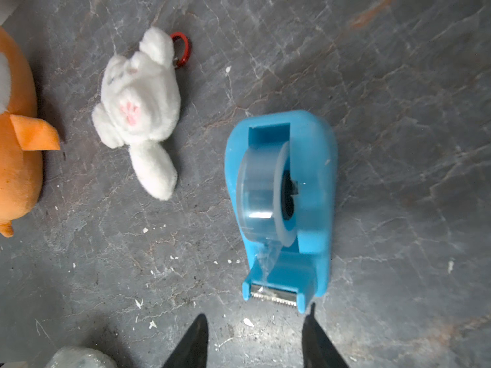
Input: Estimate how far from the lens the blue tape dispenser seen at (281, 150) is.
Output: approx. 0.102 m
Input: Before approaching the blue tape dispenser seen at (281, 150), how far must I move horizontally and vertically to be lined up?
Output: right by 0.009 m and up by 0.060 m
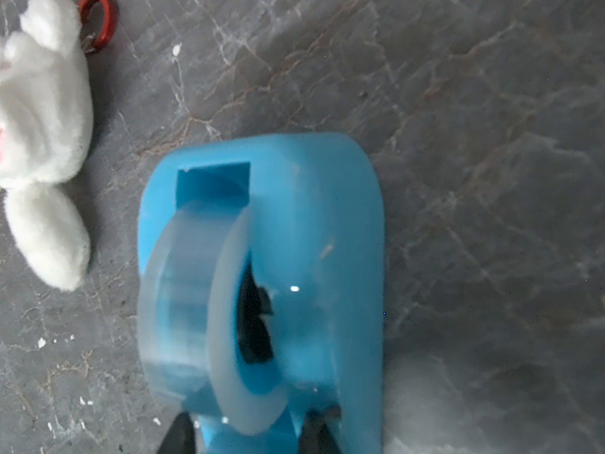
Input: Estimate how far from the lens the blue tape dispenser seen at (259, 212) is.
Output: approx. 0.086 m
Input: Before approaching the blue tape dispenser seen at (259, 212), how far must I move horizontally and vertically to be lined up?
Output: left by 0.000 m and up by 0.047 m
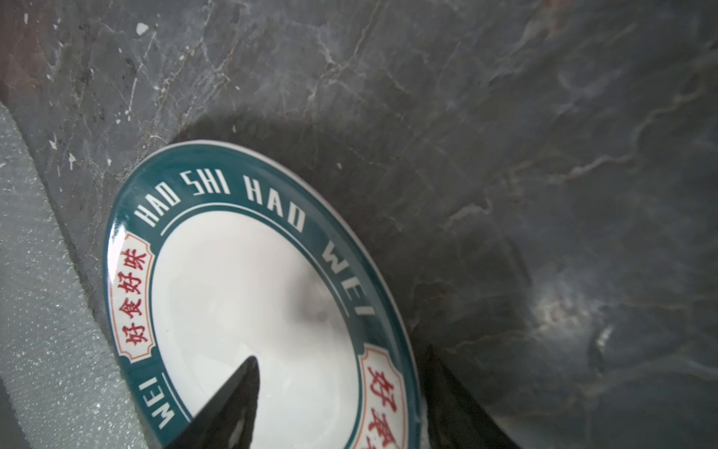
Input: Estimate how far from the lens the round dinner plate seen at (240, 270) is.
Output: approx. 0.120 m
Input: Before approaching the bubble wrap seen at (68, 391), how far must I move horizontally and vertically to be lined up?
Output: left by 0.277 m and down by 0.159 m
